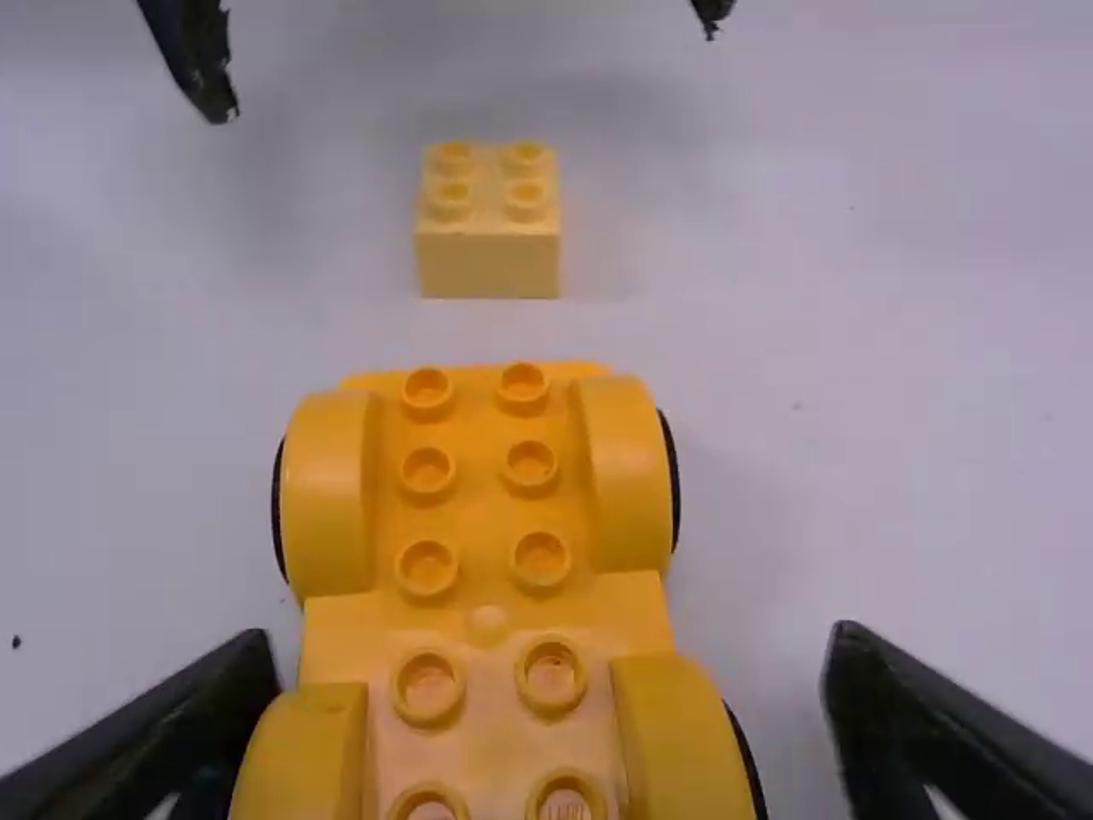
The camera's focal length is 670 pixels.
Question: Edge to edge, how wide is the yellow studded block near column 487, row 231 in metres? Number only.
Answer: 0.031

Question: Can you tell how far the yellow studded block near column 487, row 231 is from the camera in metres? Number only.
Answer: 0.145

